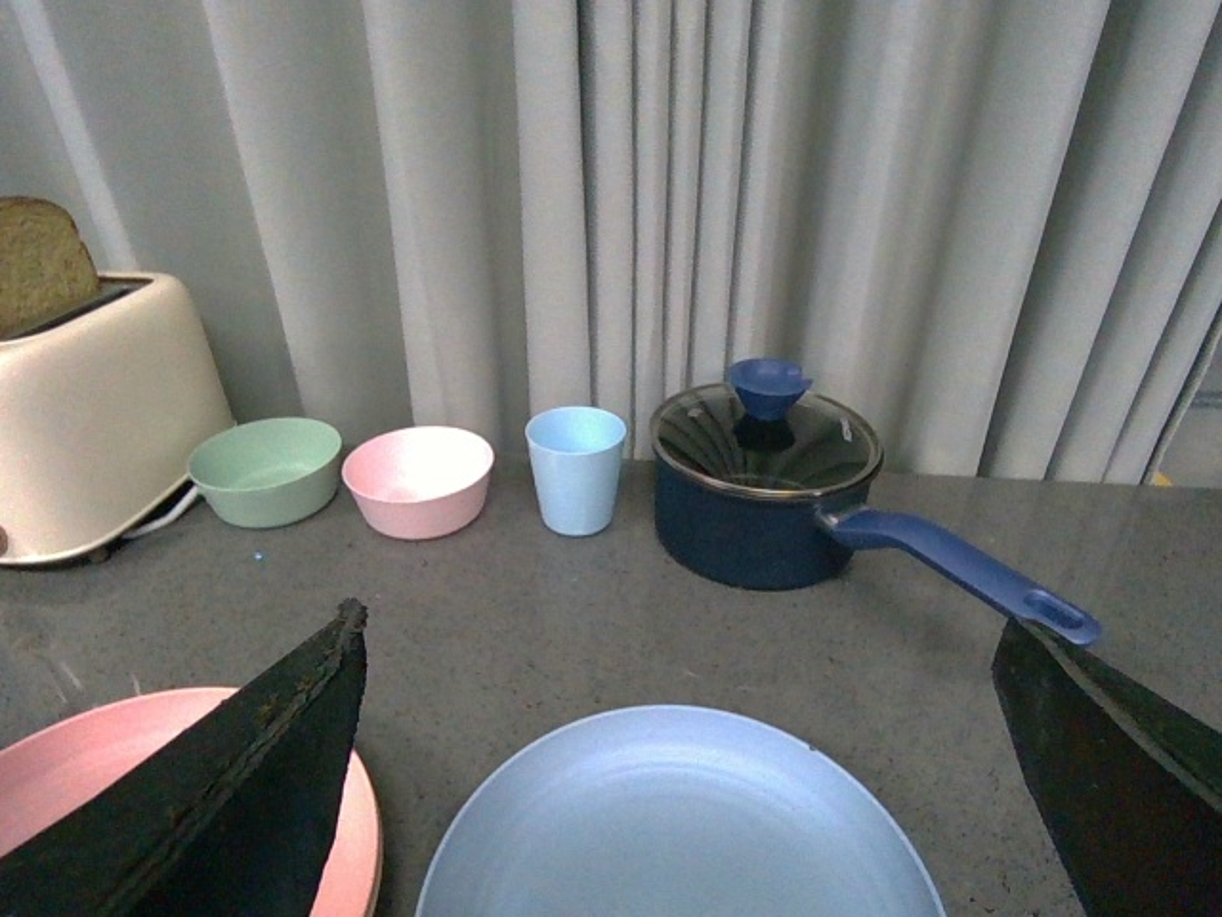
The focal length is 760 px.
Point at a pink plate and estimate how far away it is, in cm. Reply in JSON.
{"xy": [58, 768], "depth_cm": 37.7}
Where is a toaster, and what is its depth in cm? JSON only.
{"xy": [111, 392], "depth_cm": 54.5}
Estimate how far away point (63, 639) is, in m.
0.492
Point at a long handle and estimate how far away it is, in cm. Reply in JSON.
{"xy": [961, 562], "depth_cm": 41.6}
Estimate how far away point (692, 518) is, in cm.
53.4
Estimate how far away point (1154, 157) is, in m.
0.521
